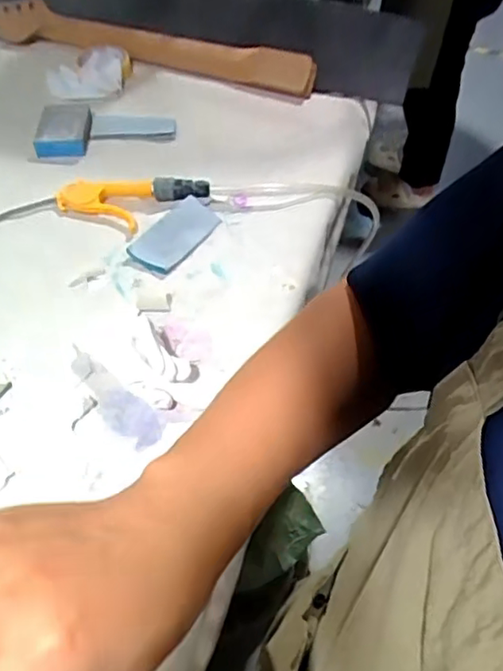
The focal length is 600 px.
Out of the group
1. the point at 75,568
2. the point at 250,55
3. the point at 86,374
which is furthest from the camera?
the point at 250,55

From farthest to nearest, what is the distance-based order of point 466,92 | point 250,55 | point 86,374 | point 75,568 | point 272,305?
point 466,92, point 250,55, point 272,305, point 86,374, point 75,568

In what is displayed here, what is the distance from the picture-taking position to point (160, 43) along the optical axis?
1013mm

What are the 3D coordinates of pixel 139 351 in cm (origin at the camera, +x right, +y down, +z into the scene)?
(-11.2, 1.6, 59.5)

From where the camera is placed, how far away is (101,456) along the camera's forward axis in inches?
21.80

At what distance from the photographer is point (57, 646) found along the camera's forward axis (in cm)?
15.9

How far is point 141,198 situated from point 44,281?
0.642 feet

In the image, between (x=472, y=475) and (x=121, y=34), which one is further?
(x=121, y=34)

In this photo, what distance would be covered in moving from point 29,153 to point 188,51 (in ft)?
1.057

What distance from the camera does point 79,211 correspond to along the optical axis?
31.50 inches

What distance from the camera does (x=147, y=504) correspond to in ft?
0.705

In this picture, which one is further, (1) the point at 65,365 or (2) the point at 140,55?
(2) the point at 140,55

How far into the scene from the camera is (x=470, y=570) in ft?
0.580

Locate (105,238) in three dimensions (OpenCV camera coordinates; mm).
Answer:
(-187, -121, 775)

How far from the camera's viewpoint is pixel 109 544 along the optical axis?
0.195m

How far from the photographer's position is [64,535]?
194 mm

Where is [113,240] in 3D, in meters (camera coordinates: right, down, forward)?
(-0.176, -0.119, 0.773)

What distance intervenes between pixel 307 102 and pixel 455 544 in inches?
35.16

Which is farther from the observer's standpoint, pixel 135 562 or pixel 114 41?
pixel 114 41

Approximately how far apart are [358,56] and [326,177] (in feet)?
0.742

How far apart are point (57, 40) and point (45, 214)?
44.1 centimetres

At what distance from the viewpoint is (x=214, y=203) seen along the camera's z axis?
2.657ft

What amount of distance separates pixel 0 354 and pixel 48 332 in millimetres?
55
